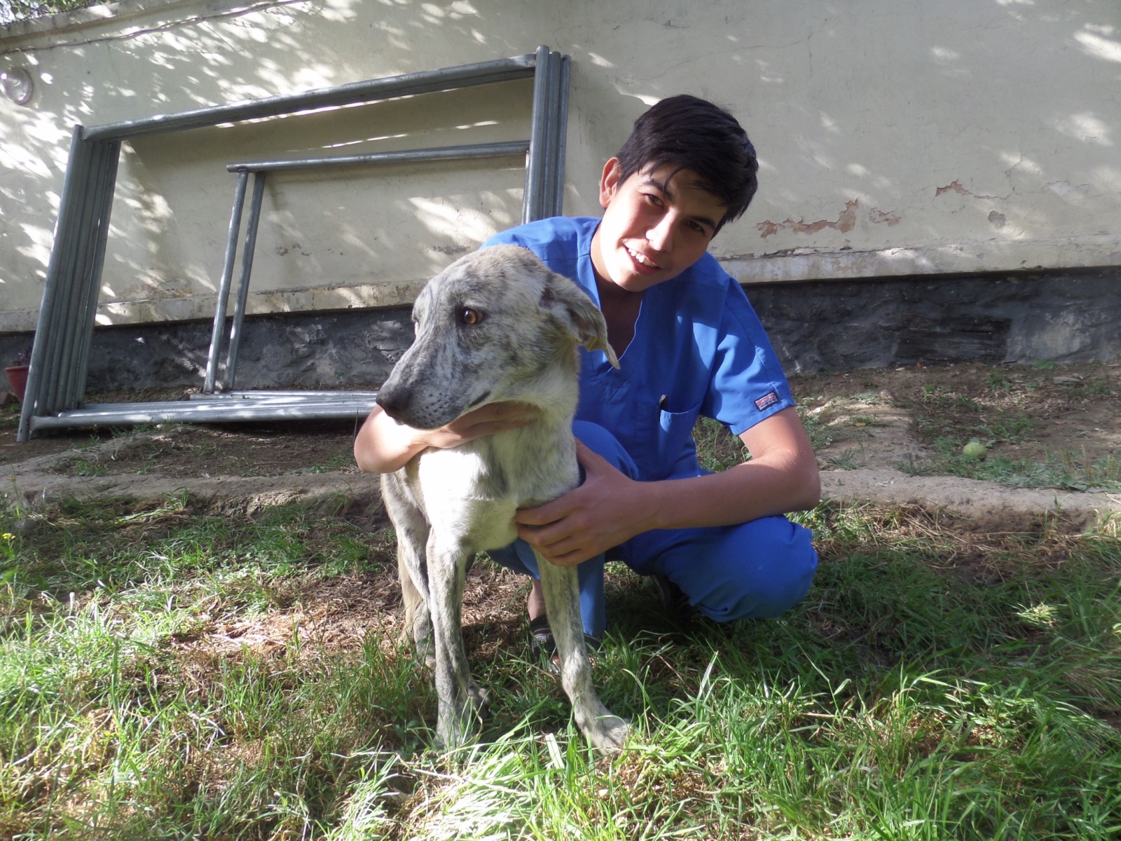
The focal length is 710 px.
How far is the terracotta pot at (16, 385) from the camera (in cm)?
606.2
